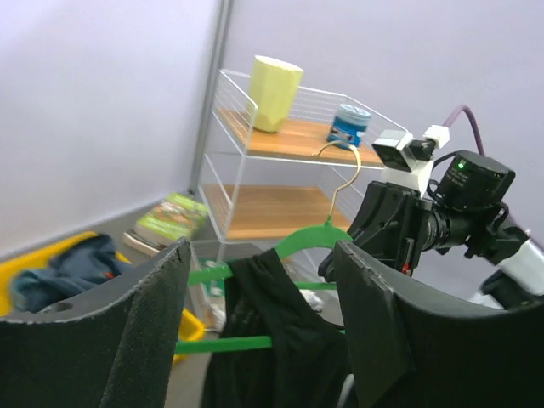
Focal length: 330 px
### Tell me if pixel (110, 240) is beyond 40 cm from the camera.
Yes.

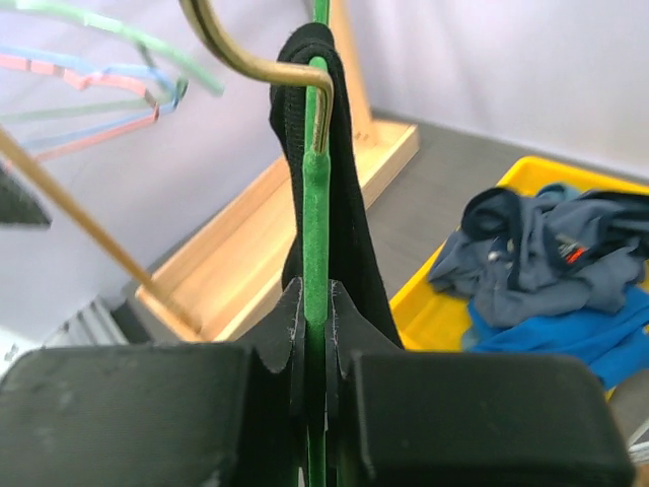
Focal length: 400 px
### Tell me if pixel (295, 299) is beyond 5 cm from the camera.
Yes.

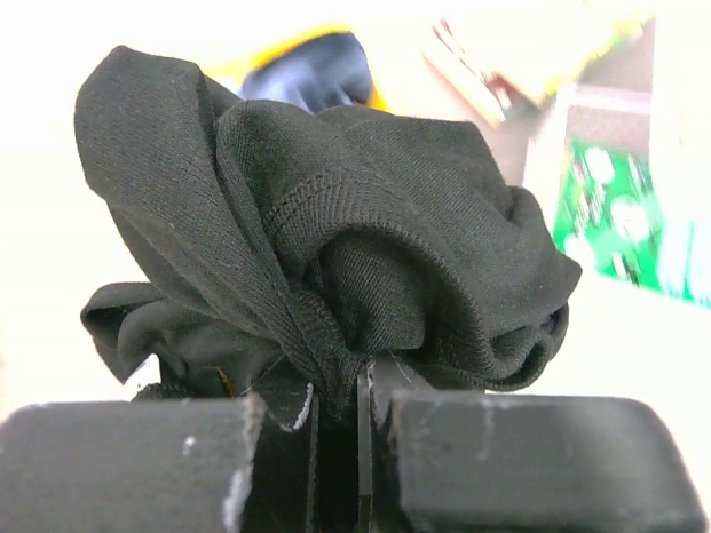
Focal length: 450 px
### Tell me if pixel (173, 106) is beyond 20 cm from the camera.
No.

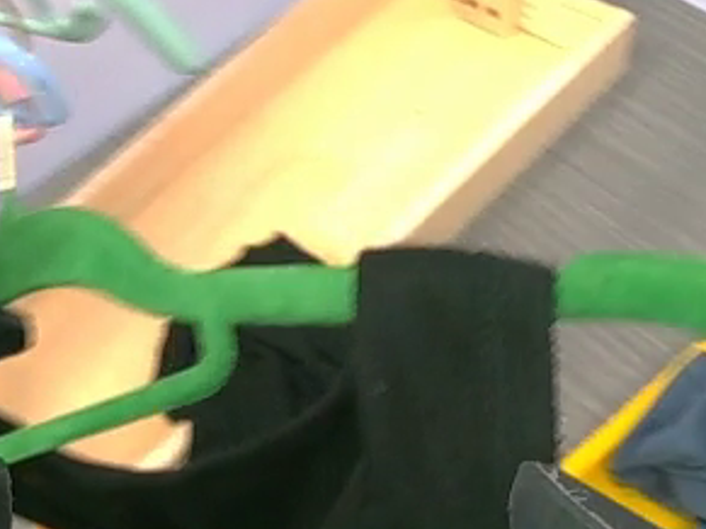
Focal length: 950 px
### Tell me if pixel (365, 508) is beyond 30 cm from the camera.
No.

